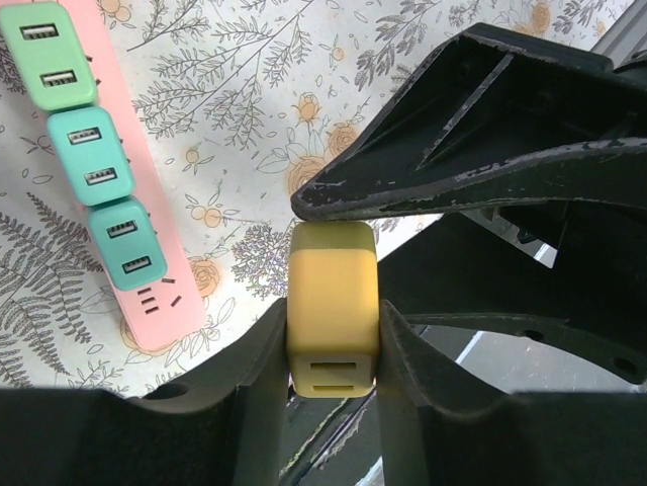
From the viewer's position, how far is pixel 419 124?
0.466ft

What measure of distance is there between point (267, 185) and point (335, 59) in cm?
10.7

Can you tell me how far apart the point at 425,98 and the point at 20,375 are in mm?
269

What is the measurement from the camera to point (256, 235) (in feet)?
1.03

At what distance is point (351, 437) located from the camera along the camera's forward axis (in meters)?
0.38

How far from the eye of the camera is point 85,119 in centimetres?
19.0

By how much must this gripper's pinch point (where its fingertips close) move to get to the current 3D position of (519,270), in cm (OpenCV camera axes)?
(7.5, -0.9, 2.2)

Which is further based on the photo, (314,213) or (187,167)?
(187,167)

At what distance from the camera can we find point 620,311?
0.15m

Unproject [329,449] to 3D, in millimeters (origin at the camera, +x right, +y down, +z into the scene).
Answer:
(5, 176, 368)

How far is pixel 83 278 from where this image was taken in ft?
0.87

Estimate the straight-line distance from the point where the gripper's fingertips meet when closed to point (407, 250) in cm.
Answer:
5.3

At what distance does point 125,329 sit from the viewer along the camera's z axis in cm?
28.0

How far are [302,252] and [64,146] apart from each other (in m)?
0.13

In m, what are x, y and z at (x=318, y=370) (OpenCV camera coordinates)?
(-0.001, 0.036, 0.122)

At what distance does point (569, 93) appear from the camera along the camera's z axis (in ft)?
0.40

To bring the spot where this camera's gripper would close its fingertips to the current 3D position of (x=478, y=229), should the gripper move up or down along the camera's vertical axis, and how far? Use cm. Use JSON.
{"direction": "up", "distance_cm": 2.6}

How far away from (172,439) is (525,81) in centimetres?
13.4

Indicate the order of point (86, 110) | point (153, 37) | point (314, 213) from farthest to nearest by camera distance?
1. point (153, 37)
2. point (86, 110)
3. point (314, 213)

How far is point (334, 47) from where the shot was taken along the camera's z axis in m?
0.32

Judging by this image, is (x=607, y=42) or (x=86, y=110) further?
(x=607, y=42)

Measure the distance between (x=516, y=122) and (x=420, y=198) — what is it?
4.3cm

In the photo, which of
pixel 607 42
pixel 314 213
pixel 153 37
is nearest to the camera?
pixel 314 213

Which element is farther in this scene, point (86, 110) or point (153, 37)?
point (153, 37)

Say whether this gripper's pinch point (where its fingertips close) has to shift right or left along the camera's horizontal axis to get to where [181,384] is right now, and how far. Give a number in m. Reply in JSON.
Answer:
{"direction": "left", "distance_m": 0.028}

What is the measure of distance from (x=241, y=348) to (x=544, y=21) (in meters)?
0.47

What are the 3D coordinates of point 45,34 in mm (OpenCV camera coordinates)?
(-112, -84, 180)
